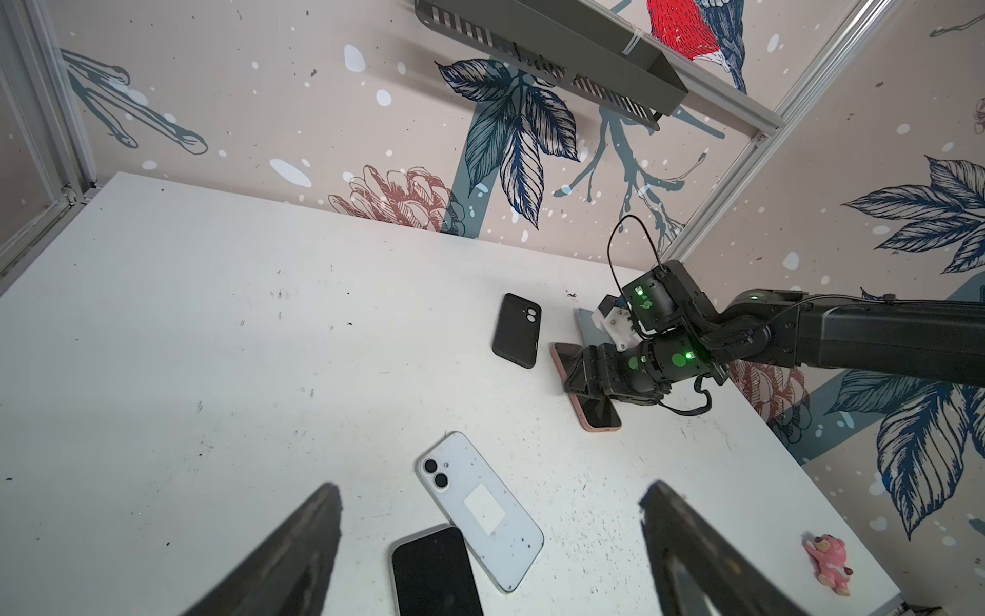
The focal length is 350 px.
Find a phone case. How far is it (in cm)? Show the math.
Pixel: (504, 537)
Edges: (460, 529), (509, 490)
Apparent size = sqrt((509 - 460)**2 + (529 - 490)**2) = 63 px
Actual size ~ 6.6 cm
Distance from the camera = focal length * actual size / apparent size = 350 * 6.6 / 63 = 36.7 cm
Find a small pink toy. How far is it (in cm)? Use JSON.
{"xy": [826, 548], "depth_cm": 48.7}
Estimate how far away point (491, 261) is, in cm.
72.2
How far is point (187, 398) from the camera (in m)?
0.341
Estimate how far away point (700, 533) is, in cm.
7.3
